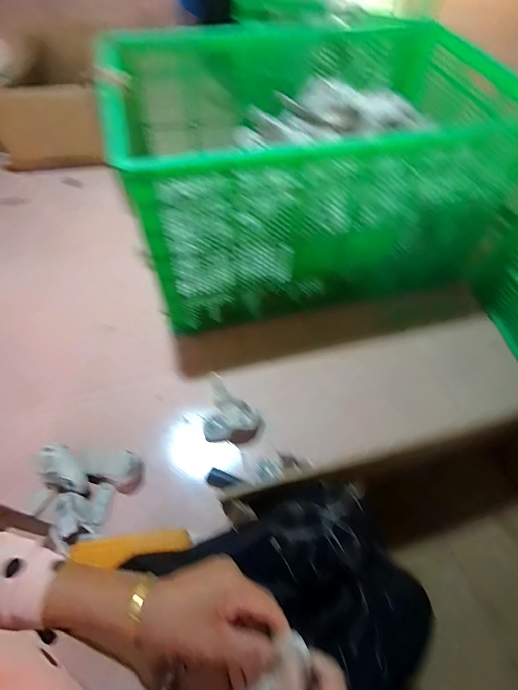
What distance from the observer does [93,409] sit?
1.130 m

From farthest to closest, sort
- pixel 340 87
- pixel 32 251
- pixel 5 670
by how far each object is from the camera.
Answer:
pixel 32 251
pixel 340 87
pixel 5 670

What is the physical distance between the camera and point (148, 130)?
47.65 inches

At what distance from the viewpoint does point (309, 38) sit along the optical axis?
3.988 ft

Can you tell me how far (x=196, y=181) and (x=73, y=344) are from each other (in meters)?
0.710

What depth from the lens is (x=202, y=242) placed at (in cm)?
88.1

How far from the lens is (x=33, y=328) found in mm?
1216

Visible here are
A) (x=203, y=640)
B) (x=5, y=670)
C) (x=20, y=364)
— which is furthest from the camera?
(x=20, y=364)

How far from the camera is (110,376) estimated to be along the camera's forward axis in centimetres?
115.6

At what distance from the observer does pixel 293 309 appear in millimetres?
1185

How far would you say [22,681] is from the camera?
22.2 centimetres

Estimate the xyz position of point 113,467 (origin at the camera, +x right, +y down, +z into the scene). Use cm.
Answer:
(-33.3, 28.3, 85.2)

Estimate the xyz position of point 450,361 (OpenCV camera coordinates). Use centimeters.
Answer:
(54.2, 4.8, 104.1)

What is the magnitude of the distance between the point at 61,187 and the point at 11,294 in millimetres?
511

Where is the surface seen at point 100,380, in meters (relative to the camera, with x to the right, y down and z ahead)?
(-0.488, 0.112, 1.152)

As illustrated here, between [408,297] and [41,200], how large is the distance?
141.2cm

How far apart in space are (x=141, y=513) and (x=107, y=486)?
4.22 inches

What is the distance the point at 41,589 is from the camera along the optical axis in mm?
309

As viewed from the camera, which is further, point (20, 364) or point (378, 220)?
point (20, 364)

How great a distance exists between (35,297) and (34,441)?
0.472 meters

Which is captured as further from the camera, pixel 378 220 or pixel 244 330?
pixel 244 330

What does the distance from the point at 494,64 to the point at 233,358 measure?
1.095 metres

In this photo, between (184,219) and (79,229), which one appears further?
(79,229)
